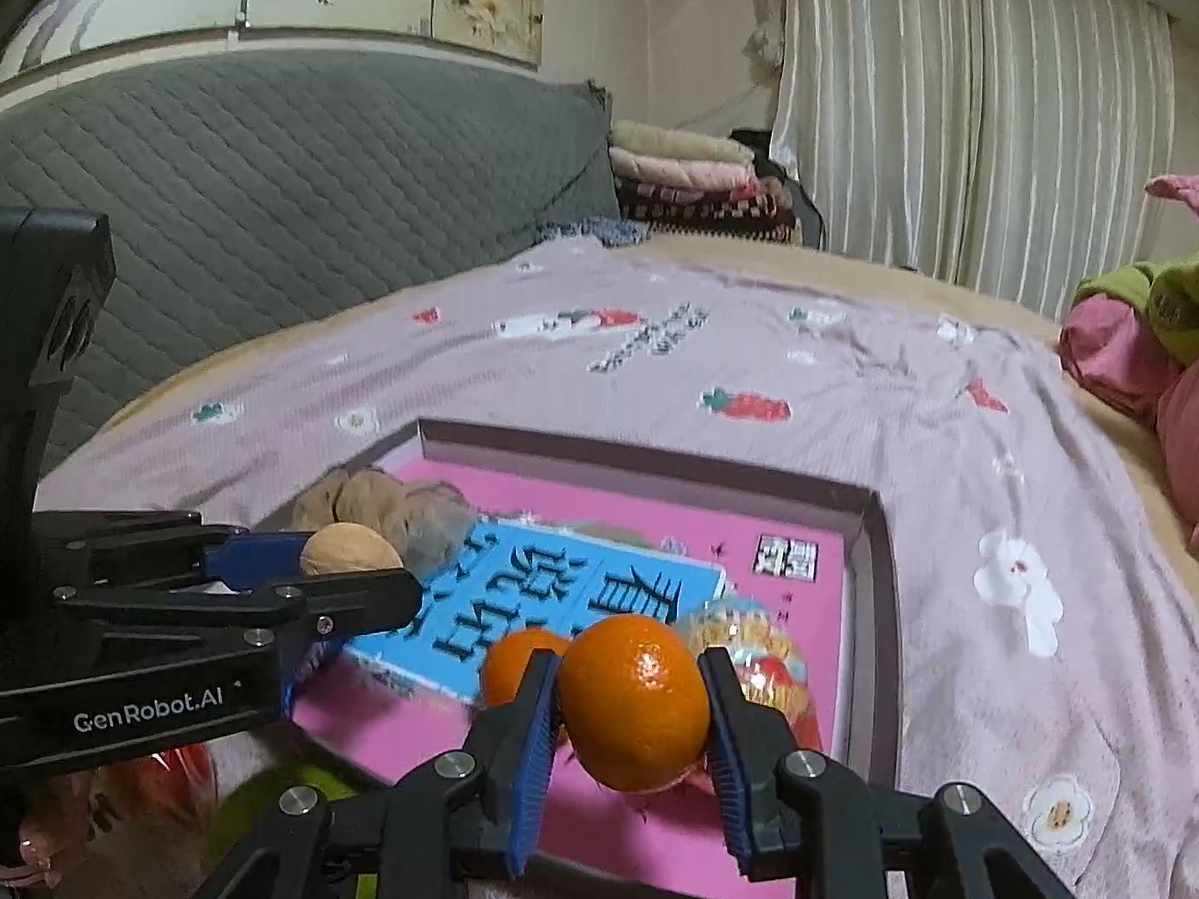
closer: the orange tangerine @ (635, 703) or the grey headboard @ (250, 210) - The orange tangerine.
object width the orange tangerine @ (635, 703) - 2.8 cm.
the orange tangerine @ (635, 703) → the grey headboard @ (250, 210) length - 93.1 cm.
